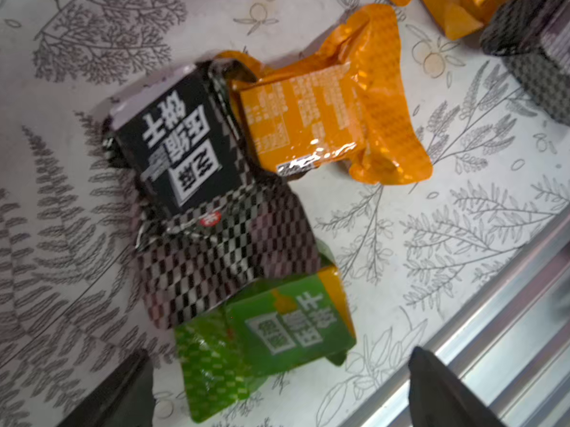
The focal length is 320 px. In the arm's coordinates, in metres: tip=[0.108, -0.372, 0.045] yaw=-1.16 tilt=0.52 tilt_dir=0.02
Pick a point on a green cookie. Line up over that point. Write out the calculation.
Green cookie: at (266, 338)
Where the gripper would land: (280, 343)
Gap right in the picture ~ -0.005 m
Gap up in the picture ~ 0.002 m
Picture right, in the arm's axes = (cos(yaw), sin(yaw)) = (cos(-1.16), sin(-1.16)) = (0.399, -0.917)
Picture up, in the arm's axes = (-sin(yaw), cos(yaw)) = (0.917, 0.399)
Move = gap right * picture right + gap up * picture up = -0.005 * (0.399, -0.917) + 0.002 * (0.917, 0.399) = (0.000, 0.005) m
New position = tip + move = (0.108, -0.372) + (0.000, 0.005) = (0.108, -0.367) m
Length of the move = sqrt(0.000**2 + 0.005**2) = 0.005 m
Already lined up (within 0.02 m)? 0.005 < 0.02, so yes
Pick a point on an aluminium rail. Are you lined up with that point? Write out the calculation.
Aluminium rail: at (535, 328)
Where the gripper would land: (280, 343)
Gap right in the picture ~ 0.126 m
Gap up in the picture ~ -0.016 m (as if seen from straight overhead; perspective puts the point's pixel above the landing spot)
Picture right, in the arm's axes = (cos(yaw), sin(yaw)) = (cos(-1.16), sin(-1.16)) = (0.399, -0.917)
Picture up, in the arm's axes = (-sin(yaw), cos(yaw)) = (0.917, 0.399)
Move = gap right * picture right + gap up * picture up = 0.126 * (0.399, -0.917) + (-0.016) * (0.917, 0.399) = (0.036, -0.122) m
New position = tip + move = (0.108, -0.372) + (0.036, -0.122) = (0.144, -0.494) m
Length of the move = sqrt(0.036**2 + (-0.122)**2) = 0.127 m
Lined up (within 0.02 m)? 0.127 >= 0.02, so no
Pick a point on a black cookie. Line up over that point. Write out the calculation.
Black cookie: at (187, 149)
Where the gripper would land: (280, 343)
Gap right in the picture ~ -0.029 m
Gap up in the picture ~ 0.059 m
Picture right, in the arm's axes = (cos(yaw), sin(yaw)) = (cos(-1.16), sin(-1.16)) = (0.399, -0.917)
Picture up, in the arm's axes = (-sin(yaw), cos(yaw)) = (0.917, 0.399)
Move = gap right * picture right + gap up * picture up = -0.029 * (0.399, -0.917) + 0.059 * (0.917, 0.399) = (0.043, 0.050) m
New position = tip + move = (0.108, -0.372) + (0.043, 0.050) = (0.151, -0.322) m
Length of the move = sqrt(0.043**2 + 0.050**2) = 0.066 m
Already lined up (within 0.02 m)? 0.066 >= 0.02, so no
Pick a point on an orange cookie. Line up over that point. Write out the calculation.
Orange cookie: at (326, 113)
Where the gripper would land: (280, 343)
Gap right in the picture ~ 0.017 m
Gap up in the picture ~ 0.072 m
Picture right, in the arm's axes = (cos(yaw), sin(yaw)) = (cos(-1.16), sin(-1.16)) = (0.399, -0.917)
Picture up, in the arm's axes = (-sin(yaw), cos(yaw)) = (0.917, 0.399)
Move = gap right * picture right + gap up * picture up = 0.017 * (0.399, -0.917) + 0.072 * (0.917, 0.399) = (0.073, 0.013) m
New position = tip + move = (0.108, -0.372) + (0.073, 0.013) = (0.181, -0.359) m
Length of the move = sqrt(0.073**2 + 0.013**2) = 0.074 m
Already lined up (within 0.02 m)? 0.074 >= 0.02, so no
